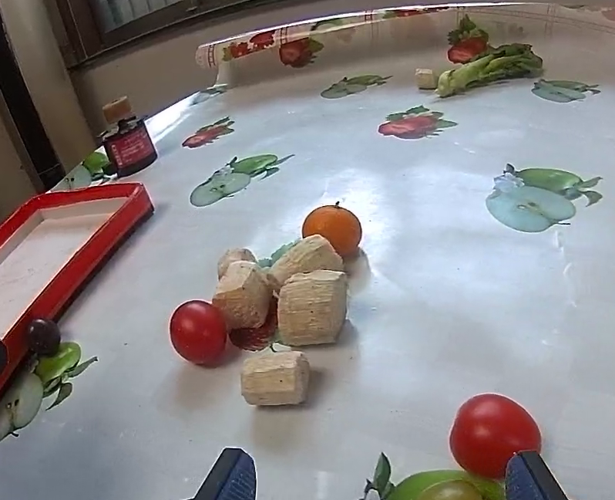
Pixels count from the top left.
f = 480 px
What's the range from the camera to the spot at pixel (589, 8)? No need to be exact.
~50 cm.

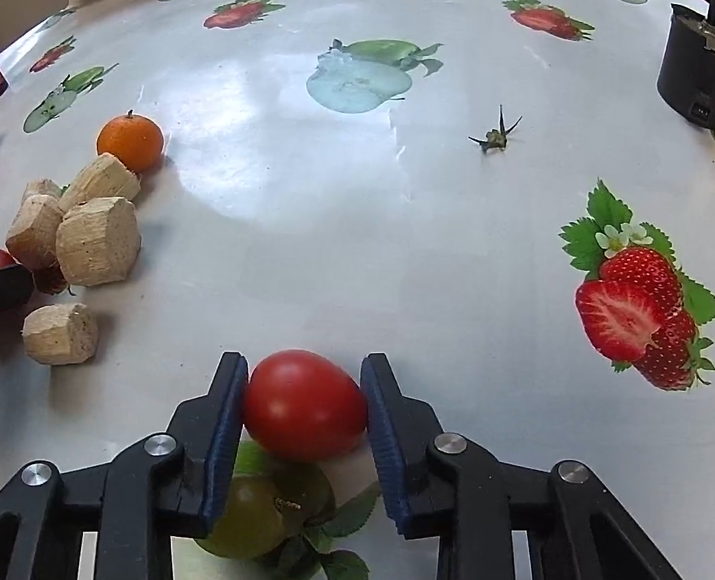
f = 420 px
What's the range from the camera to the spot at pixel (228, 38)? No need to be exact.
~28 cm.

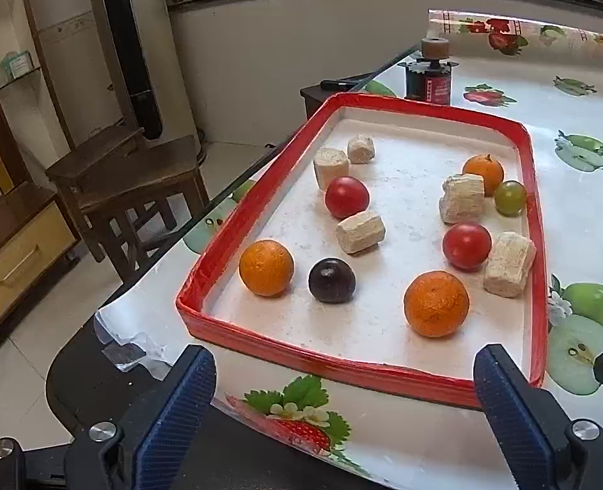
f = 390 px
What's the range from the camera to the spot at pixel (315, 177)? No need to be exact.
~34 cm.

